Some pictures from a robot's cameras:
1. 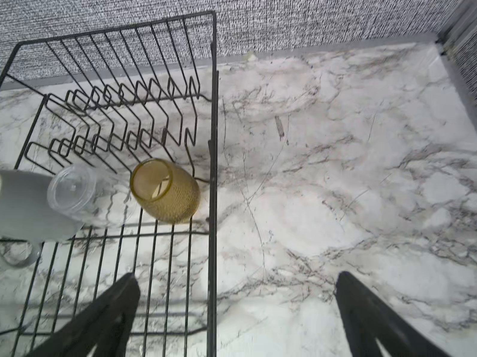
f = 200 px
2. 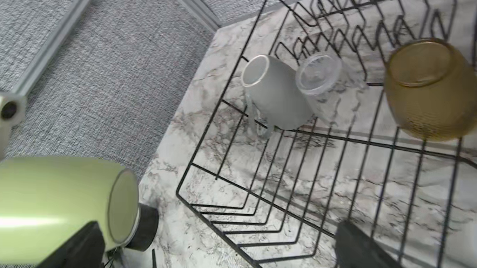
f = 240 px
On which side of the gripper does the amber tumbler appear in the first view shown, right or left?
left
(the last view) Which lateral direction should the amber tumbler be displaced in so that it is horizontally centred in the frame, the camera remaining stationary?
left
